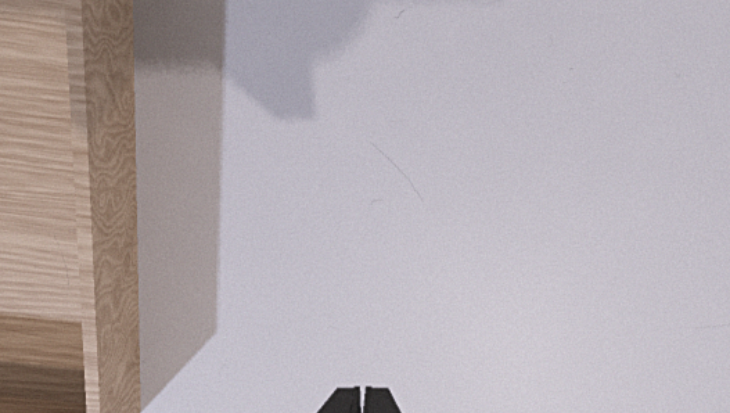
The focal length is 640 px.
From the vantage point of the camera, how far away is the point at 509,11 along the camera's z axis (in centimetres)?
18.2

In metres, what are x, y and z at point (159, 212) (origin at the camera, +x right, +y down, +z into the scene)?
(-0.063, 0.002, 0.204)

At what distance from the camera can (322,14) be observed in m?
0.185

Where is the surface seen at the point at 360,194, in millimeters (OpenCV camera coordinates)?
(-1, -3, 200)

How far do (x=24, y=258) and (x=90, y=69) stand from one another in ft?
0.251

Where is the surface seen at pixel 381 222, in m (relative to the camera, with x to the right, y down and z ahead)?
(0.005, 0.005, 0.202)

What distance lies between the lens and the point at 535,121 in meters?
0.190

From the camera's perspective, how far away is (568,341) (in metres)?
0.211

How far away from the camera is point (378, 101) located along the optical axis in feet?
0.628

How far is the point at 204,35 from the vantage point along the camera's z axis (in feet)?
0.619

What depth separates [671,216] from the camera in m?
0.197

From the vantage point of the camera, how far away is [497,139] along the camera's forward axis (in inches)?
7.58

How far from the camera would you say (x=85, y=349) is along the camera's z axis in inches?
7.25
